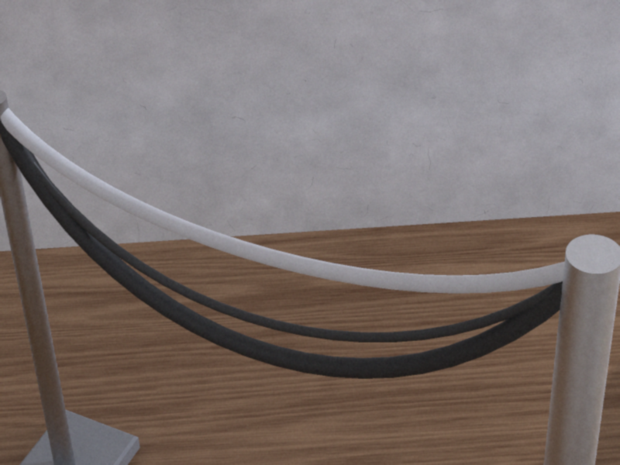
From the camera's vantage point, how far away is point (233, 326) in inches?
49.83

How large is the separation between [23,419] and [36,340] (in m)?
0.163

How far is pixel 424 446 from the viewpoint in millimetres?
1178

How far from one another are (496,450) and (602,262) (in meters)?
0.393

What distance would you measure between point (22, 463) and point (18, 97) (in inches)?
15.59

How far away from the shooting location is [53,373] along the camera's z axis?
1084mm

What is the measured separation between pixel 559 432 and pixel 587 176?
692 millimetres

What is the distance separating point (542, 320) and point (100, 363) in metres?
0.480

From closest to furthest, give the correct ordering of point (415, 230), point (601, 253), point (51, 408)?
point (601, 253) → point (51, 408) → point (415, 230)

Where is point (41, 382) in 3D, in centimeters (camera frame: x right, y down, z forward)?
(-17.0, 9.5, 108.7)

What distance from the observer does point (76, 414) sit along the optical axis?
3.901 feet

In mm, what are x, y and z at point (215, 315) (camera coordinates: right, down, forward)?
(-70, 62, 1274)

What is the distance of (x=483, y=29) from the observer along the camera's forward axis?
1426 mm

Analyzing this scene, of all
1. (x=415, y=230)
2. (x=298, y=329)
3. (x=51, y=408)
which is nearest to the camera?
(x=298, y=329)

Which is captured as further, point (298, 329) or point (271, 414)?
point (271, 414)

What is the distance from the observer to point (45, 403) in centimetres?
110.0

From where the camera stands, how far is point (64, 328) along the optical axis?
1.269 m

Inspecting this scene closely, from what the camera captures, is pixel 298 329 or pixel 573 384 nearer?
pixel 573 384

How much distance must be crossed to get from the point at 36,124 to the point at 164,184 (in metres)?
0.128

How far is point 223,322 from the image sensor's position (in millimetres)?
1269

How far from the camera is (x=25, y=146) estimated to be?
3.103 feet

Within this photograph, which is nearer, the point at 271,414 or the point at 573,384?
the point at 573,384

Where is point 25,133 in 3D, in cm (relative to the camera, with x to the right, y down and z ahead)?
(-15.6, -5.4, 94.3)
